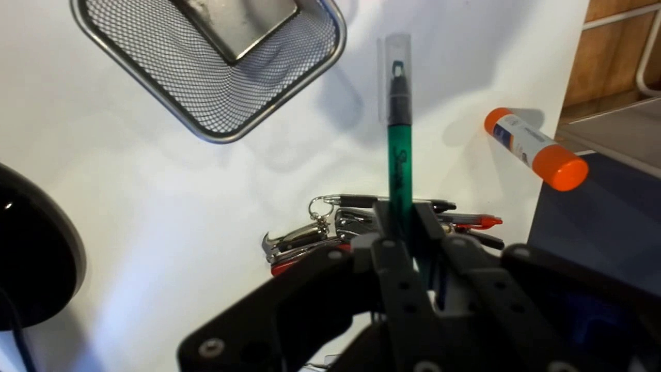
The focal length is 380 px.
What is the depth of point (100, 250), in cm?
36.9
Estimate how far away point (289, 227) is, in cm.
38.6
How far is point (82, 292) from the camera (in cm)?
39.3
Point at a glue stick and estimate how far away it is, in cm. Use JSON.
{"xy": [537, 147], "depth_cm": 29.0}
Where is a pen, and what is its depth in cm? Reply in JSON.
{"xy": [400, 160], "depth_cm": 15.8}
